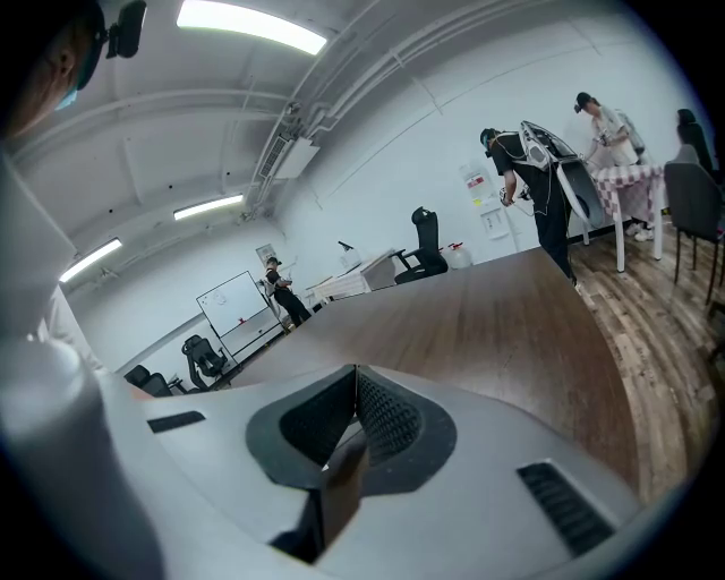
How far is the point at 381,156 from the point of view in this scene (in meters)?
2.102

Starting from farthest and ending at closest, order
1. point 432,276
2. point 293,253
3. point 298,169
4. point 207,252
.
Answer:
point 293,253 → point 207,252 → point 298,169 → point 432,276

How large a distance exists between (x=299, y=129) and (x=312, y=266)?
2.854 m

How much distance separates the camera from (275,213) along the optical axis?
162.14 inches

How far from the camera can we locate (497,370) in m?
0.207

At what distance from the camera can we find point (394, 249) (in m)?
2.658

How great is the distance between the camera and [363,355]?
45.0 centimetres

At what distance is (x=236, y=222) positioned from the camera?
11.637ft

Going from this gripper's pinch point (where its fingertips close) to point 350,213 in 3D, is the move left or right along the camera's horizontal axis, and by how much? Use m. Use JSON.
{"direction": "left", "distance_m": 0.118}

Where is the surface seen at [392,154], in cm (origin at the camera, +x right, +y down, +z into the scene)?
(47.4, -176.4, 200.1)

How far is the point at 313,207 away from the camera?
3286mm

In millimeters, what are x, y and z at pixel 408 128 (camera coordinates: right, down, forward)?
(648, -1991, 1711)

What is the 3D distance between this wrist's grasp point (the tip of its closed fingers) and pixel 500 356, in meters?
0.281

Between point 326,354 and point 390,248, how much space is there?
2.365 m

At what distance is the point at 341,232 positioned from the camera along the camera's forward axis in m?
3.133

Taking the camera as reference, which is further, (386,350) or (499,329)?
(386,350)

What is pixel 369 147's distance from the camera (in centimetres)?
212.5

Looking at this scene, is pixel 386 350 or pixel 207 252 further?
pixel 207 252

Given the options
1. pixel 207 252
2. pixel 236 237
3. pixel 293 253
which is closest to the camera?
pixel 207 252

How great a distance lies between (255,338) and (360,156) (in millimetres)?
4136

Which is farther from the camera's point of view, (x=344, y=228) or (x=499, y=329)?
(x=344, y=228)

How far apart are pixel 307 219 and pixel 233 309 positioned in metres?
2.414

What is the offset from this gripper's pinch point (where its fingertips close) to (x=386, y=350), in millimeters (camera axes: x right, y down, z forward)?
(80, 117, 309)

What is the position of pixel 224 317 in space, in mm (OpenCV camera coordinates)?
(-2571, 661, 2809)

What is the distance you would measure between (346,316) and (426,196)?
2010 millimetres

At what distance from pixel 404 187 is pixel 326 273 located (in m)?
2.474

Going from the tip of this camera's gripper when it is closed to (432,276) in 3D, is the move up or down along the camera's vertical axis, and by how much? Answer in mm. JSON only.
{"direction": "up", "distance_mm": 81}
